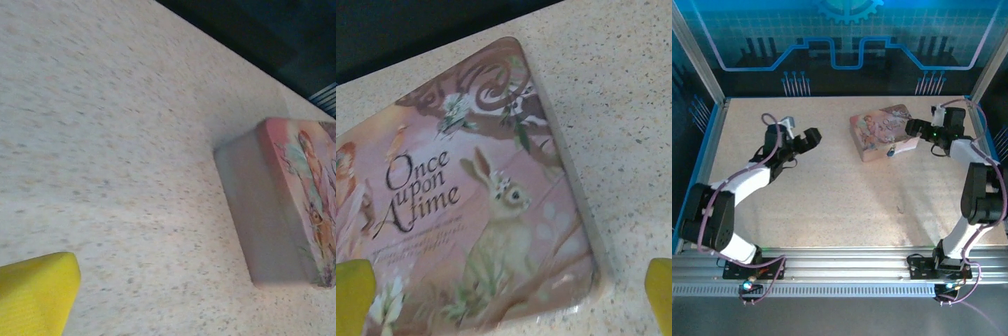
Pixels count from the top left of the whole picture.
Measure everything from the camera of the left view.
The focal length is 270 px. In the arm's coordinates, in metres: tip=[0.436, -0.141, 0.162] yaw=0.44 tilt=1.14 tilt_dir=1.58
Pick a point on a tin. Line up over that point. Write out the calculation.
Tin: at (299, 203)
Going straight down, the gripper lands at: (72, 289)
Offset right in the picture ≈ 0.166 m
Offset up in the picture ≈ 0.082 m
Picture right, in the arm's axes = (cos(yaw), sin(yaw)) = (cos(0.44), sin(0.44)) = (0.905, 0.426)
Picture up, in the arm's axes = (-sin(yaw), cos(yaw)) = (-0.426, 0.905)
Move = offset right × picture right + offset up × picture up = 0.166 × (0.905, 0.426) + 0.082 × (-0.426, 0.905) = (0.115, 0.145) m
Target = tip + move = (0.436, -0.141) + (0.115, 0.145) = (0.551, 0.004) m
Distance to move = √(0.115² + 0.145²) = 0.185 m
Lined up before the move (within 0.02 m)? 0.185 ≥ 0.02, so no
